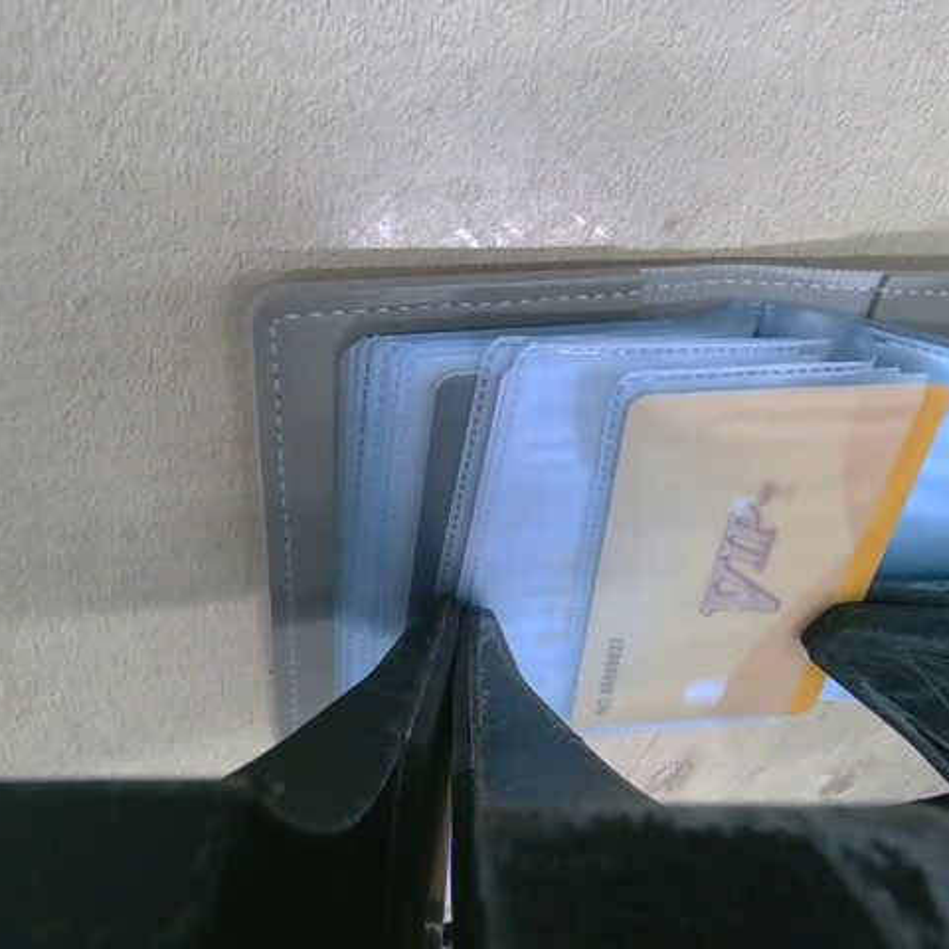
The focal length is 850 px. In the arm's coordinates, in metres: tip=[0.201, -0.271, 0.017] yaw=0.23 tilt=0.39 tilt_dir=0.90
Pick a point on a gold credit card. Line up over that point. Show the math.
Gold credit card: at (766, 475)
Where the gripper would land: (439, 575)
Error right in the image ≈ 0.047 m
Error up in the image ≈ 0.030 m
Image right, in the arm's axes = (cos(yaw), sin(yaw)) = (cos(0.23), sin(0.23)) = (0.974, 0.228)
Image up, in the arm's axes = (-sin(yaw), cos(yaw)) = (-0.228, 0.974)
Move = error right * image right + error up * image up = 0.047 * (0.974, 0.228) + 0.030 * (-0.228, 0.974) = (0.039, 0.040) m
New position = tip + move = (0.201, -0.271) + (0.039, 0.040) = (0.240, -0.231) m
Distance to move = sqrt(0.039^2 + 0.040^2) = 0.056 m
Lined up before the move (within 0.02 m)? 0.056 >= 0.02, so no
